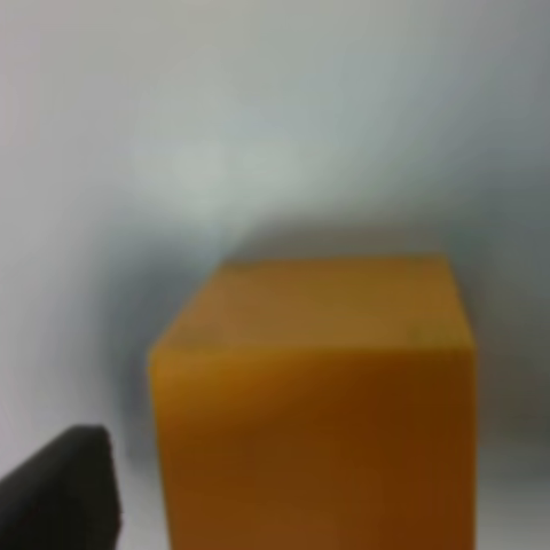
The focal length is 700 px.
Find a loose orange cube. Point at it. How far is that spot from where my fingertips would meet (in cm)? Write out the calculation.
Where the fingertips would meet: at (350, 449), depth ≈ 12.0 cm
Loose orange cube: at (311, 402), depth ≈ 8.5 cm
Forward = object depth − fingertip depth = 8.5 − 12.0 = -3.5 cm
Right of the fingertips ≈ -0.5 cm
Down from the fingertips ≈ -1.4 cm
Total distance = √(forward² + right² + down²) = √((-3.5)² + (-0.5)² + (-1.4)²) = 3.8 cm
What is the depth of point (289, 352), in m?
0.083
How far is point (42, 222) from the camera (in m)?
0.122
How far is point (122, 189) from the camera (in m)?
0.120
